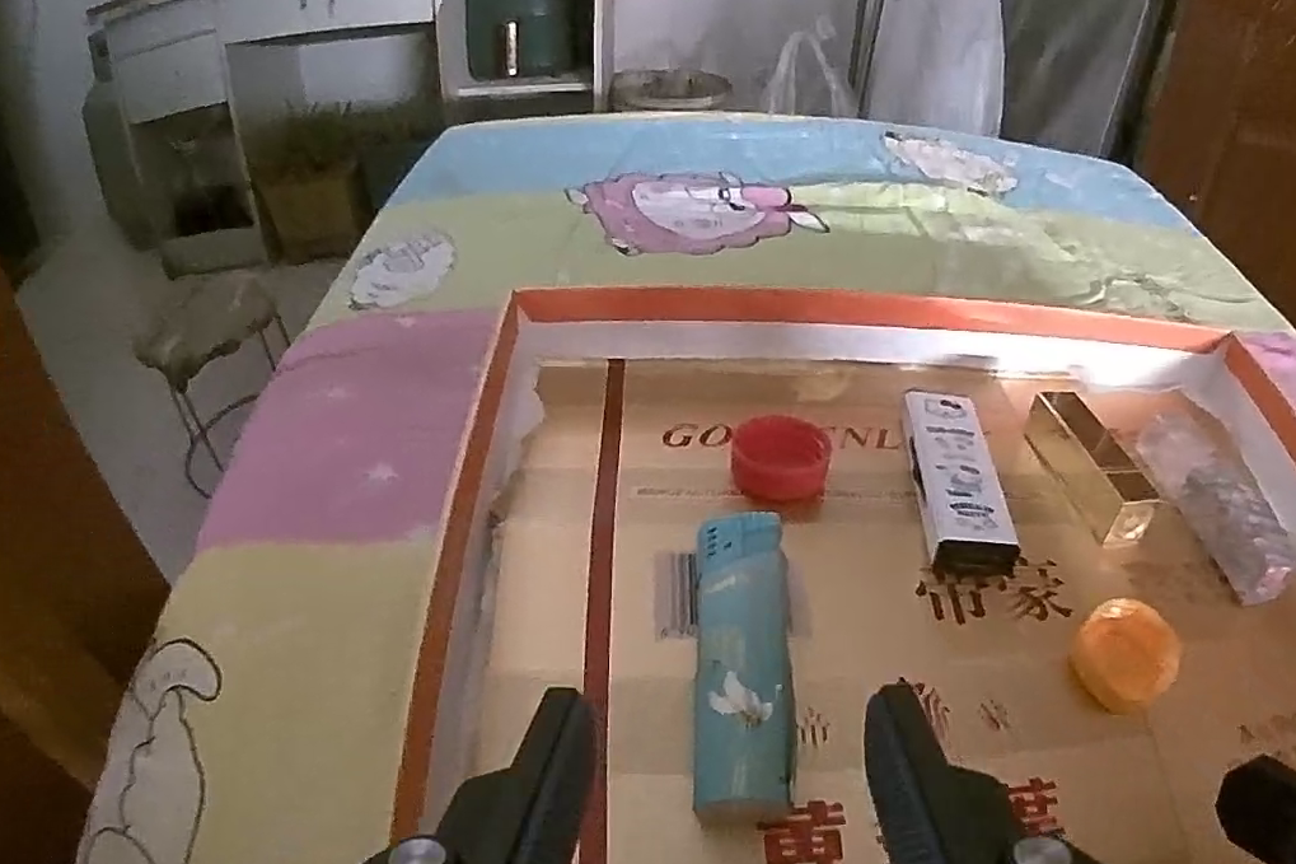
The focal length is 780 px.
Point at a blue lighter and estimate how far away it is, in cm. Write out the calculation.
Pixel: (742, 661)
Edge pixels: (696, 668), (791, 668)
Span in the image = 791 - 696 = 95 px
Actual span ≈ 2.2 cm
Depth = focal length × actual span / span in the image = 780 × 2.2 / 95 = 18.1 cm
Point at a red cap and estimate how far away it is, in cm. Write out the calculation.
Pixel: (780, 457)
Edge pixels: (731, 458), (829, 458)
Span in the image = 829 - 731 = 98 px
Actual span ≈ 2.9 cm
Depth = focal length × actual span / span in the image = 780 × 2.9 / 98 = 23.1 cm
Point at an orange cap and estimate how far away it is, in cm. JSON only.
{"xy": [1127, 654], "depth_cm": 19.0}
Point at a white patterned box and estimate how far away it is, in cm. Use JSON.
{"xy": [958, 482], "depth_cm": 22.7}
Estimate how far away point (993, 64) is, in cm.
117.6
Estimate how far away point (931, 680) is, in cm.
19.5
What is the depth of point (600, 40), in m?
1.362
